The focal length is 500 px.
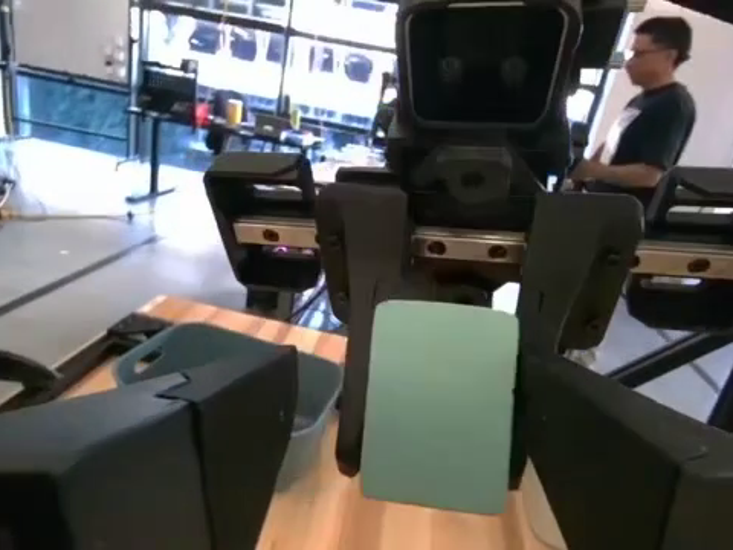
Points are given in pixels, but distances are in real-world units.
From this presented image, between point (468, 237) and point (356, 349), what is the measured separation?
5.5cm

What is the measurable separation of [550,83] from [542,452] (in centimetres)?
11.2

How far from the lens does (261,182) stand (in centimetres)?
17.2

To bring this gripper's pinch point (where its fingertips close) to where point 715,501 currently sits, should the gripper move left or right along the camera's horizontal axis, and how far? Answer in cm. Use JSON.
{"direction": "right", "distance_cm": 2.9}

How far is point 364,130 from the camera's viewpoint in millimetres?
4282

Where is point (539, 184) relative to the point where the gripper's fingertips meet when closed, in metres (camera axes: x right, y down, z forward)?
(0.050, -0.050, 0.056)

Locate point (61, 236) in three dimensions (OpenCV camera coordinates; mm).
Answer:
(-2022, -259, 3218)

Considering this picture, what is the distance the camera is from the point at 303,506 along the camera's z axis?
43.8 centimetres

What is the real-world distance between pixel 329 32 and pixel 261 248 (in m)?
4.425

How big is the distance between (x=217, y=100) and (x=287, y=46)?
739 mm

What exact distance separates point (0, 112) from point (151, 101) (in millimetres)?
1274

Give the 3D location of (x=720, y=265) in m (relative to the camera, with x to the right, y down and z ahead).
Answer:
(0.111, -0.003, 0.157)

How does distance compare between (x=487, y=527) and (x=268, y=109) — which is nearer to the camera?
(x=487, y=527)

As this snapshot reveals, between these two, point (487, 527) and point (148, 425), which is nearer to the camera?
point (148, 425)

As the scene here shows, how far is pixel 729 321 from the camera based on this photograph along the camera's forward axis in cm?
16.7

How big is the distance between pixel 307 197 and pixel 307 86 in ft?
14.328

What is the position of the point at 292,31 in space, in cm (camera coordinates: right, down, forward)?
(-61.9, -202.6, 410.3)

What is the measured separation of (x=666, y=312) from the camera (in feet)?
0.561

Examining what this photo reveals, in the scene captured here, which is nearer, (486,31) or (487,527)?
(486,31)

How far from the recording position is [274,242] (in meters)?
0.184

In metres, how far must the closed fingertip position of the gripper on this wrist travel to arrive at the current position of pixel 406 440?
0.016

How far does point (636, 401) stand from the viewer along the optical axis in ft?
0.248

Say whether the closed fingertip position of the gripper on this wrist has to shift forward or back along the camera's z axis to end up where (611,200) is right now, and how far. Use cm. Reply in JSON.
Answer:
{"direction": "forward", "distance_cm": 3.0}

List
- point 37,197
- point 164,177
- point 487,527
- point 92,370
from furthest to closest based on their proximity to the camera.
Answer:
point 164,177
point 37,197
point 92,370
point 487,527

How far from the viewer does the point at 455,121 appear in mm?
163

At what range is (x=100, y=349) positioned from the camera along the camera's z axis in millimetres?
581

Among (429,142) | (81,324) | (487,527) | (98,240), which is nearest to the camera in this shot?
(429,142)
